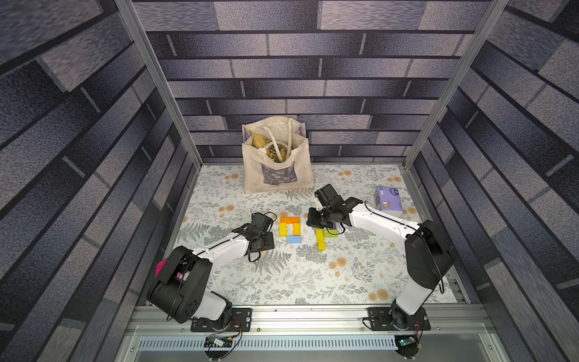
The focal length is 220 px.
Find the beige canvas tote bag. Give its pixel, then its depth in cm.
(276, 152), 97.4 cm
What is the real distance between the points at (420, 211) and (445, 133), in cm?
37.2
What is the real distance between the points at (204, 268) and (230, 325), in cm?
42.1
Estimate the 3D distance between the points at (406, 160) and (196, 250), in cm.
118.2
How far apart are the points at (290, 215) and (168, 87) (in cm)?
76.8
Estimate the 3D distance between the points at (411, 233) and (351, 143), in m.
0.77
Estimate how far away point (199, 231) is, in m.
0.97
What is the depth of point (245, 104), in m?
1.00
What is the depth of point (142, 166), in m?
0.81
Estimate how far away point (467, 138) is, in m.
0.85
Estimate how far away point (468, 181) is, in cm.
83.9
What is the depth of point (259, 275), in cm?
85.7
